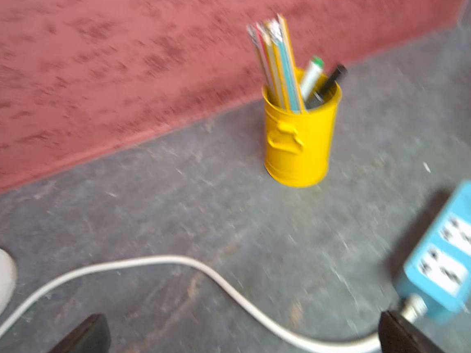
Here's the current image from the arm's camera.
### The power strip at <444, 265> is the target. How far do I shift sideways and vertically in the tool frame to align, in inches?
7.7 right, then 4.4 down

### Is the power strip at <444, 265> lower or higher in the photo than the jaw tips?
Higher.

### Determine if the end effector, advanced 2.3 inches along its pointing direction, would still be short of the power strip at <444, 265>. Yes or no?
Yes.

